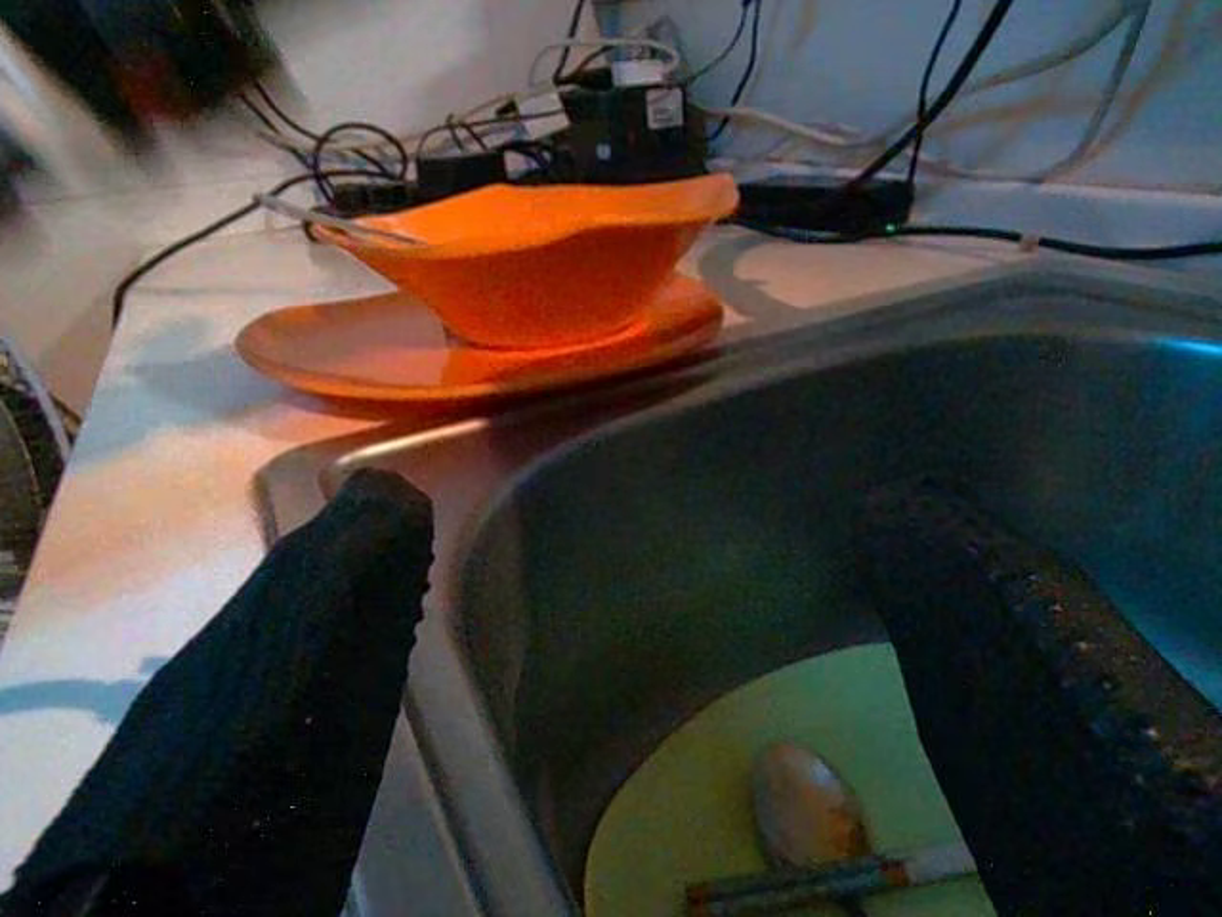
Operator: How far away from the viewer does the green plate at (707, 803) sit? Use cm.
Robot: Roughly 31.7 cm from the viewpoint.
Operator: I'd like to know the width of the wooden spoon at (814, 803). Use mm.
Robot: About 40 mm, judging by the image.
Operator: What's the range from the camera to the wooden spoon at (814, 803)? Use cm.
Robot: About 30.4 cm from the camera.
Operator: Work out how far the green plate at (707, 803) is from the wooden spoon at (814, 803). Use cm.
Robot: Just about 4.3 cm.
